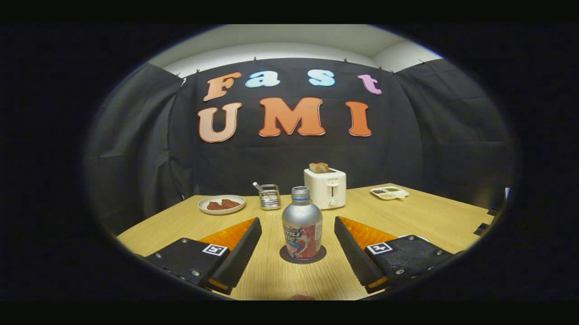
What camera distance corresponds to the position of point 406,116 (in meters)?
0.686

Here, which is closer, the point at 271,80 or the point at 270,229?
the point at 270,229

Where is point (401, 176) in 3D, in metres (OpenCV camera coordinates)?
(0.686, 0.059, 0.759)

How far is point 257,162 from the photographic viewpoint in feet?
2.595

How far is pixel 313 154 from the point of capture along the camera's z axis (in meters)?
0.774

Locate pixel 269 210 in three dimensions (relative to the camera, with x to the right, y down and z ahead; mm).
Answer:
(-82, 171, 502)

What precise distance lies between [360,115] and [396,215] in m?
0.659

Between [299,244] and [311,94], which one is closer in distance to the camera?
[299,244]

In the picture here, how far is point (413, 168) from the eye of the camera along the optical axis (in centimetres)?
74.0

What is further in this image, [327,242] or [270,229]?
[270,229]

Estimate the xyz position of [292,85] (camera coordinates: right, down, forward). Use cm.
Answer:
(-0.4, -55.5, 73.9)

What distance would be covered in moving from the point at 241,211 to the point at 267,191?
13.0 cm

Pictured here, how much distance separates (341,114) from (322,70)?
1.232 ft

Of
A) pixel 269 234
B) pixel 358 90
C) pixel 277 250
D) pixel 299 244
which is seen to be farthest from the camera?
pixel 358 90

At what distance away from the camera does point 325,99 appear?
0.741 m

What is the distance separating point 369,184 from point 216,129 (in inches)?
38.68

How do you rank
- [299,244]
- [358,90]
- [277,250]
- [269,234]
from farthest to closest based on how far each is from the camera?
[358,90]
[269,234]
[277,250]
[299,244]

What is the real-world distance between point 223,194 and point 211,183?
4.61 inches

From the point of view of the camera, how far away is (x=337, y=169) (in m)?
0.777

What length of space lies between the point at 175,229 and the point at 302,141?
0.727 metres

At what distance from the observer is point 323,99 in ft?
2.434

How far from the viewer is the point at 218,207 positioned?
0.505 m

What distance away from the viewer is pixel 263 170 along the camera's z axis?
2.607 ft
